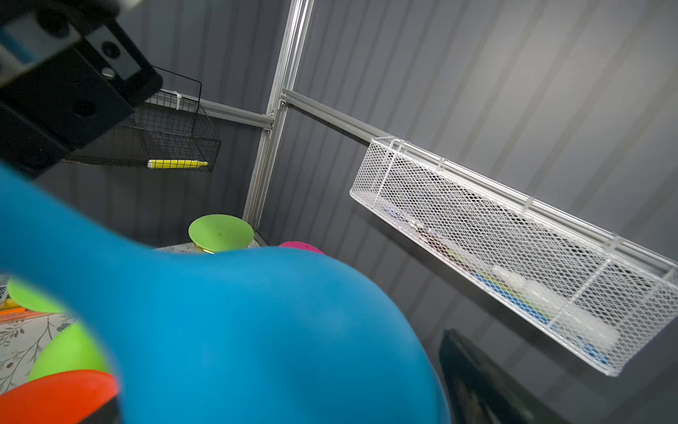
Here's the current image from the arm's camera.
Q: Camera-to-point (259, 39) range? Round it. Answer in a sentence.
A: The distance from the camera to point (259, 39) is 25 in.
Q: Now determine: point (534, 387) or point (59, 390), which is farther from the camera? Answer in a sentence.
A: Of the pair point (534, 387) and point (59, 390), the one farther out is point (534, 387).
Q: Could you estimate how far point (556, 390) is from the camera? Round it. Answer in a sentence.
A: Relative to the camera, point (556, 390) sits at a depth of 15 in.
